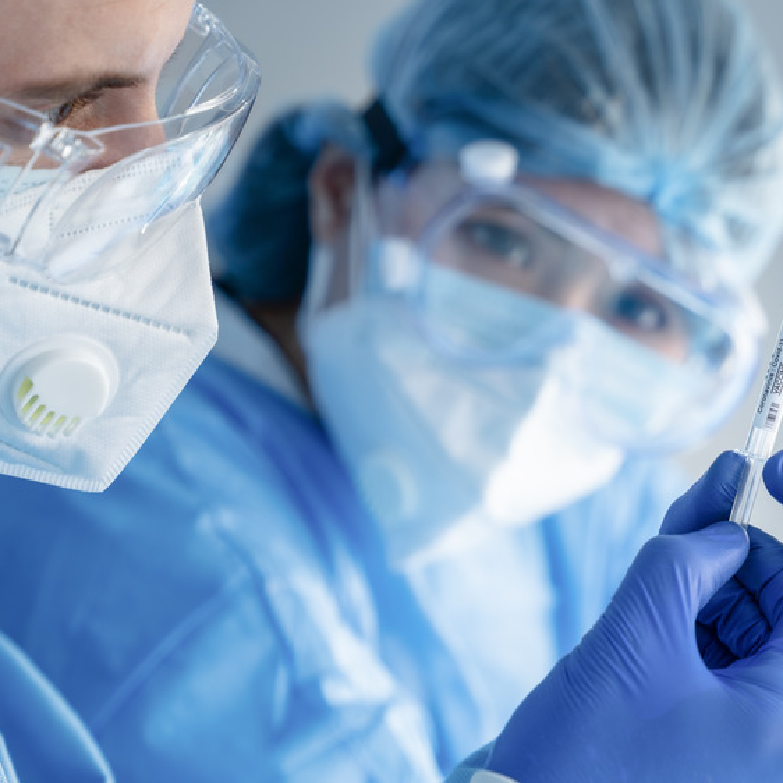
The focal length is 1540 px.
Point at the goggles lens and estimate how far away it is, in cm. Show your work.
Pixel: (577, 314)
Opposite edges: (393, 241), (744, 389)
Size in the image = sqrt((744 - 393)^2 + (389 - 241)^2) = 381 px
Real size ≈ 15.9 cm
Depth = focal length * real size / size in the image = 1540 * 15.9 / 381 = 64.3 cm
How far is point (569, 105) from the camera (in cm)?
62.2
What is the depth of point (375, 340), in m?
0.631
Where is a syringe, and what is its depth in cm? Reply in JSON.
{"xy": [779, 378], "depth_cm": 40.7}
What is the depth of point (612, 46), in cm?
62.2
